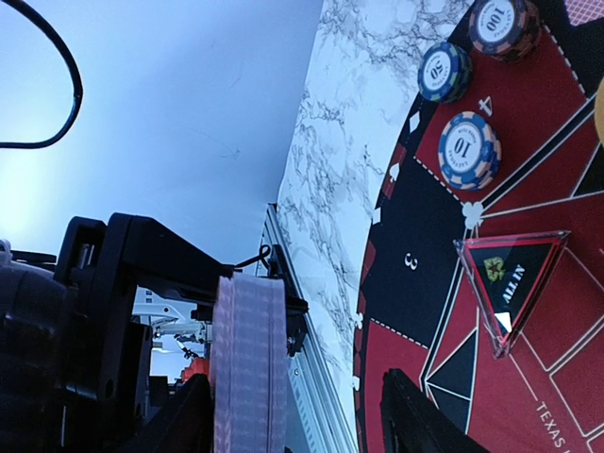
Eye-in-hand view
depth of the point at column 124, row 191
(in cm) 58.7cm
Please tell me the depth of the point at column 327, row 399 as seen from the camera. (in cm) 33.3cm
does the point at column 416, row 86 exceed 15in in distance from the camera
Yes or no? no
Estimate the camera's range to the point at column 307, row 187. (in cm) 44.4cm
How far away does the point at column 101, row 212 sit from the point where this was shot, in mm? 607mm
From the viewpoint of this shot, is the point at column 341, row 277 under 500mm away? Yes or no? yes
